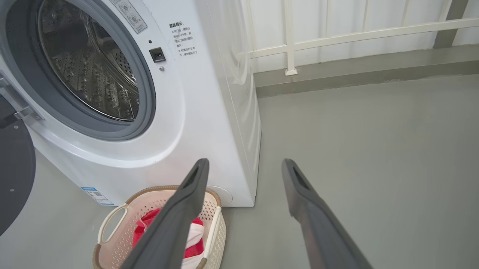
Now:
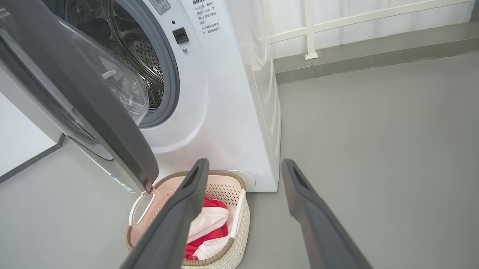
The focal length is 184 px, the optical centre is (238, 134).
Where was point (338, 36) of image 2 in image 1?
[317, 54]
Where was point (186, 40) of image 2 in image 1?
[163, 60]
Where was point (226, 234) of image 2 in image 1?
[201, 251]
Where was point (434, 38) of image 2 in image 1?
[402, 61]
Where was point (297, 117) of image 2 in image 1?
[276, 131]
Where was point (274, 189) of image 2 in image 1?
[251, 204]
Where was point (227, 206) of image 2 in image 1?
[203, 222]
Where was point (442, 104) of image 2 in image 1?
[408, 124]
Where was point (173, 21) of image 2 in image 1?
[149, 41]
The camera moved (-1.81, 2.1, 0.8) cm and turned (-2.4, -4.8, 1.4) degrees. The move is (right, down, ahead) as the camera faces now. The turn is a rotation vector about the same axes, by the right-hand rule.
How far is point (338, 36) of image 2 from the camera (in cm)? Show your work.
Match in image 1: (317, 54)
Lens distortion: small
Corrected for the turn = (317, 54) rotated by (2.4, 4.8, -1.4) degrees = (336, 39)
Disparity in y = 39 - 36 = 3 px, too small to triangulate
Depth by eye ≈ 111.0 cm
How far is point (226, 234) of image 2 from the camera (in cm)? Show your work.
Match in image 1: (201, 251)
Lens distortion: small
Corrected for the turn = (201, 251) rotated by (2.4, 4.8, -1.4) degrees = (220, 240)
Disparity in x = 220 - 226 = -6 px, too small to triangulate
Depth by eye ≈ 46.7 cm
